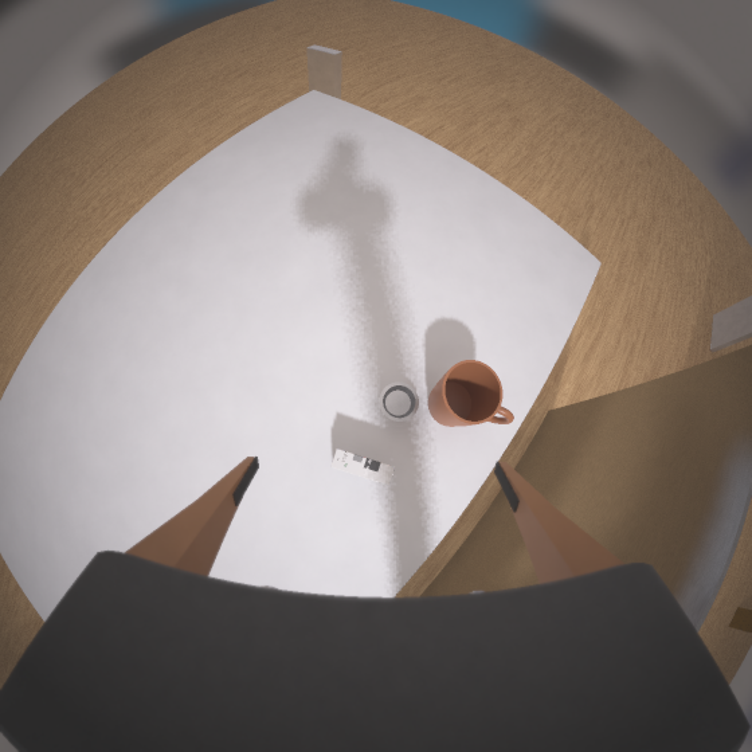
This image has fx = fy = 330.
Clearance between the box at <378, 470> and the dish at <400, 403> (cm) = 5.8
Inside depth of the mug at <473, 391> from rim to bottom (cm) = 8.5
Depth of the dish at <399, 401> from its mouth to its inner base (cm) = 1.1
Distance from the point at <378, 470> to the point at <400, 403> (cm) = 10.8
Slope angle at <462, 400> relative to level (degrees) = 1
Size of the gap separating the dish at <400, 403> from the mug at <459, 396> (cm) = 1.4
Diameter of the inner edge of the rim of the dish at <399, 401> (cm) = 4.4
